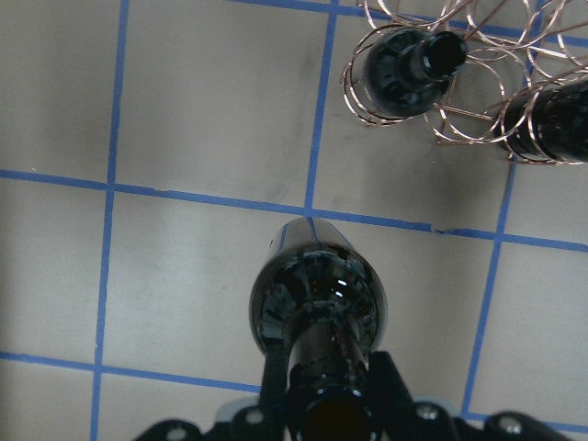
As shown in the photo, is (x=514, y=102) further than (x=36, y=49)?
No

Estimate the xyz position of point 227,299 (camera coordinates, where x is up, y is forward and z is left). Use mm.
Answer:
(-103, 539, 92)

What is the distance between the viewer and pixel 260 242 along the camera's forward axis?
52.9cm

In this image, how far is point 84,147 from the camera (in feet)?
1.694

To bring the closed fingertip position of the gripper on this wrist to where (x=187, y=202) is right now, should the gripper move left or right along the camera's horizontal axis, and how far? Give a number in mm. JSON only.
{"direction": "left", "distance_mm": 148}

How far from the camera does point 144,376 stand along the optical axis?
55.4cm

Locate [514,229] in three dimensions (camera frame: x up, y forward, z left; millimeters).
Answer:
(-14, 521, -264)

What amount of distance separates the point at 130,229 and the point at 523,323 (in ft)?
1.668

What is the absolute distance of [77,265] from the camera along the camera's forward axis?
536 mm

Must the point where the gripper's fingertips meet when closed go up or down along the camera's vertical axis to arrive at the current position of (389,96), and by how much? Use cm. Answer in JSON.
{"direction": "up", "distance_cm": 15.8}

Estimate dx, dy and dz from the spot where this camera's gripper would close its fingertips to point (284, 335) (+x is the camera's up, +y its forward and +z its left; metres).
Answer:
(0.003, 0.044, 0.018)

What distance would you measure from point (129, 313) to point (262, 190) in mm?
234

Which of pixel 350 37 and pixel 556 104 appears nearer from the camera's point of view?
pixel 556 104

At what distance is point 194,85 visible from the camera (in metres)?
0.505

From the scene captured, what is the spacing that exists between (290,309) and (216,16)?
41.0 centimetres

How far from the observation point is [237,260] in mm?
532

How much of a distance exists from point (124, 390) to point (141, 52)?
1.407 ft

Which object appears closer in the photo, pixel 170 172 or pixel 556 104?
pixel 556 104

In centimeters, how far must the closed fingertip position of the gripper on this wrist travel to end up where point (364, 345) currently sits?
5.9

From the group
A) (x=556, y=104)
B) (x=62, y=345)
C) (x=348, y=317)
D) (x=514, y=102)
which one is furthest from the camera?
(x=62, y=345)

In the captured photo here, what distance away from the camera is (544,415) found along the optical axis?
0.554m

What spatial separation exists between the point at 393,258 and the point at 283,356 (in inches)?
15.55

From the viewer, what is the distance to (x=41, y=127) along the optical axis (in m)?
0.514

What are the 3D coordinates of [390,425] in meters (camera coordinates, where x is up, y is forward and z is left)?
(-0.059, 0.121, -0.026)

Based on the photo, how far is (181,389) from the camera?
0.556 metres

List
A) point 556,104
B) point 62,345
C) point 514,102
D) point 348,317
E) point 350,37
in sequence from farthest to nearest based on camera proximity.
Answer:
point 62,345 > point 350,37 > point 514,102 > point 556,104 > point 348,317

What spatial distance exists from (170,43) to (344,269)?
40.3 centimetres
